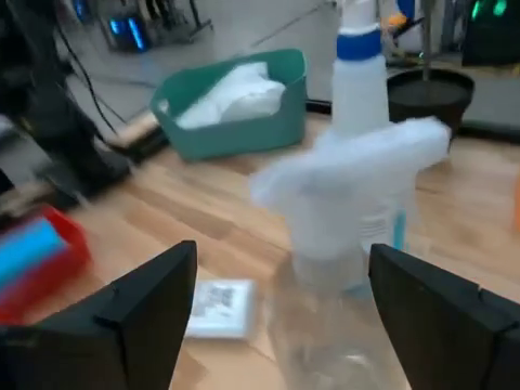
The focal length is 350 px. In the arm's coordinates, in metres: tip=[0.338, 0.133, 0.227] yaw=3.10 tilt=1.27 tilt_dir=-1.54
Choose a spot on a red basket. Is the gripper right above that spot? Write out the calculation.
Red basket: pixel (3, 310)
Where the gripper would land: below the picture
Error right in the picture ≈ -0.354 m
Error up in the picture ≈ 0.163 m
Picture right, in the arm's axes = (cos(yaw), sin(yaw)) = (cos(3.10), sin(3.10)) = (-0.999, 0.042)
Picture up, in the arm's axes = (-sin(yaw), cos(yaw)) = (-0.042, -0.999)
Move = error right × picture right + error up × picture up = -0.354 × (-0.999, 0.042) + 0.163 × (-0.042, -0.999) = (0.347, -0.178) m
Goal = tip + move = (0.338, 0.133) + (0.347, -0.178) = (0.685, -0.045) m
Distance to move = √(0.347² + (-0.178)²) = 0.390 m
Lined up (within 0.02 m)? 0.390 ≥ 0.02, so no
